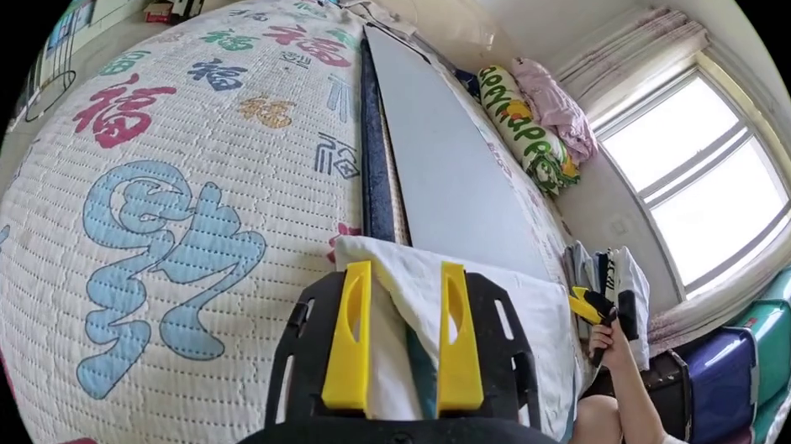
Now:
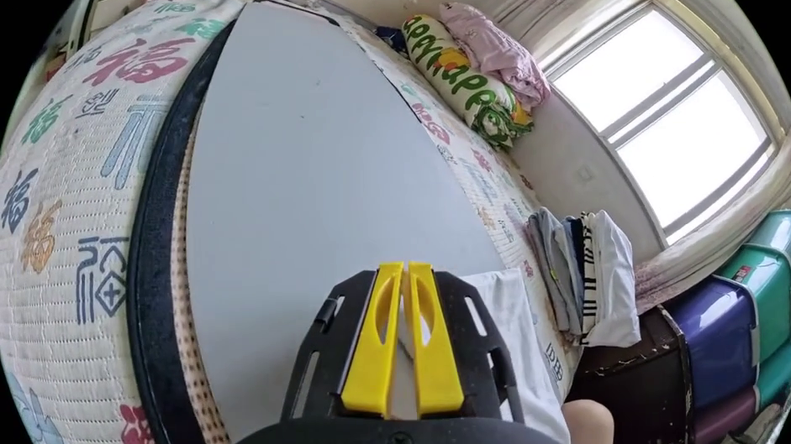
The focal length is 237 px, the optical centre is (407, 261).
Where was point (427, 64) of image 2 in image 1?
[496, 111]
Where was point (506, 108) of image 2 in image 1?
[558, 160]
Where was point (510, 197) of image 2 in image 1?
[552, 232]
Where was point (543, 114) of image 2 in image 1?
[589, 170]
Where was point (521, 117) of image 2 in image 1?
[570, 169]
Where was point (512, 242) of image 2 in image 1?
[550, 261]
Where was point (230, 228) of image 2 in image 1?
[416, 172]
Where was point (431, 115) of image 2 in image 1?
[499, 154]
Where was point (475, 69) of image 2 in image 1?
[536, 122]
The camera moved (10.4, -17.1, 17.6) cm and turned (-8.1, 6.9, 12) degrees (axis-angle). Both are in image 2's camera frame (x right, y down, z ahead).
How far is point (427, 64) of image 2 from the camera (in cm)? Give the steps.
Match in image 1: (496, 111)
Lens distortion: too large to triangulate
Estimated depth ≈ 128.3 cm
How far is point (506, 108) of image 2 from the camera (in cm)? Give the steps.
Match in image 1: (558, 160)
Lens distortion: too large to triangulate
Estimated depth ≈ 124.6 cm
